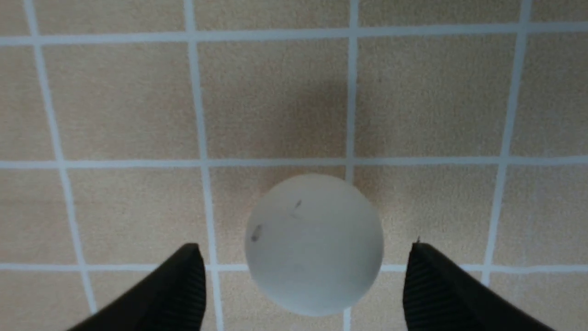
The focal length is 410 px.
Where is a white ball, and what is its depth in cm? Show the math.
Position in the image: (313, 233)
Edge pixels: (245, 245), (383, 245)
Apparent size = 383 - 245 = 138 px
Actual size ~ 3.7 cm
Depth = focal length * actual size / apparent size = 410 * 3.7 / 138 = 11.0 cm
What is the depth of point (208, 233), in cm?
14.5
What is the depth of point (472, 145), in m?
0.130
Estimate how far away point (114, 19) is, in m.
0.123
